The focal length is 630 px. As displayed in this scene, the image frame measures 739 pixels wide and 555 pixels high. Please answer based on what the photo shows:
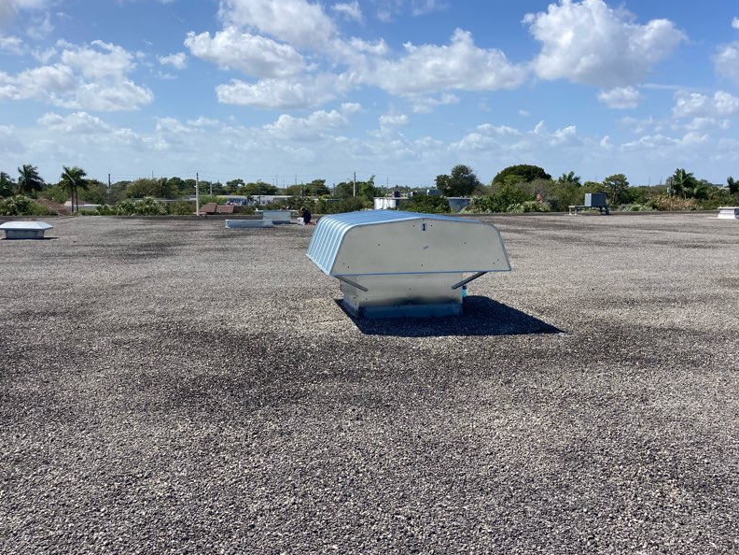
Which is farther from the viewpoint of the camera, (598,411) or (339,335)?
(339,335)

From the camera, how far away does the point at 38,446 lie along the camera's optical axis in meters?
4.45

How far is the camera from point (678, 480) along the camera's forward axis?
3.99 m

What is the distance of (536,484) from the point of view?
3919 mm

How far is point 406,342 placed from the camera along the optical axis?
24.1ft

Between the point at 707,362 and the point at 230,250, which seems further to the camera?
the point at 230,250

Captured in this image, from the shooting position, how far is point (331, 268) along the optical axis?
7948 mm

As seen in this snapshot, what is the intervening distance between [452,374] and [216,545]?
333cm

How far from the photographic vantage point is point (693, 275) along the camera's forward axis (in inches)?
496

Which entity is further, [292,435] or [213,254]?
[213,254]

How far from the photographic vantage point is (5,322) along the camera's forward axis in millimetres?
8280

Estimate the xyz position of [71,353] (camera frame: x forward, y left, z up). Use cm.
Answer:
(680, 323, -82)

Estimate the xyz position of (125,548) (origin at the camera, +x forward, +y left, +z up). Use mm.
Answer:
(3247, 1256, -1395)

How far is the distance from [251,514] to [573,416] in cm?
273

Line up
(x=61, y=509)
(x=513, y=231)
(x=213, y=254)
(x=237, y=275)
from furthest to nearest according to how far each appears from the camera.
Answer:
(x=513, y=231)
(x=213, y=254)
(x=237, y=275)
(x=61, y=509)

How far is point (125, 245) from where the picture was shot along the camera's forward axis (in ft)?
62.6

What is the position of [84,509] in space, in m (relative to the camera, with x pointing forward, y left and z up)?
(3.61, 1.63, -1.33)

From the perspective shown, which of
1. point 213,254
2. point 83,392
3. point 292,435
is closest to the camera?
point 292,435

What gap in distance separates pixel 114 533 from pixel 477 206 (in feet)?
146

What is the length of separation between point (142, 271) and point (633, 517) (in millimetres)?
11513

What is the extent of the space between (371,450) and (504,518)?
115cm

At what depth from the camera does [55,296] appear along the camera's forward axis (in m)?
10.2

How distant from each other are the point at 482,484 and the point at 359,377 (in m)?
2.31
